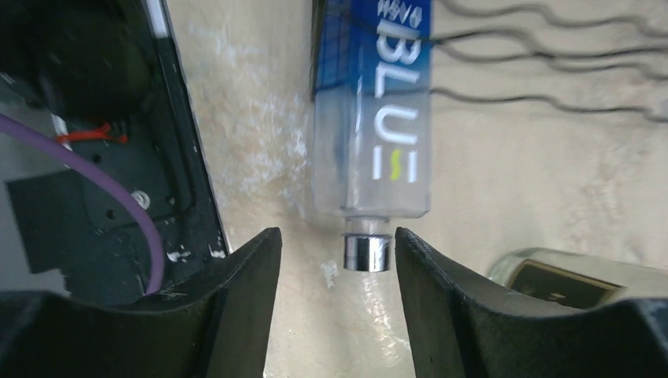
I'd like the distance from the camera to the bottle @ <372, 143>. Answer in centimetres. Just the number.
19.6
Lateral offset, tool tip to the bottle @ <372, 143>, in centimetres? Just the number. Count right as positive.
2.0
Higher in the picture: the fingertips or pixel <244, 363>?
the fingertips
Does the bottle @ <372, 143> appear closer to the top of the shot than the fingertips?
yes
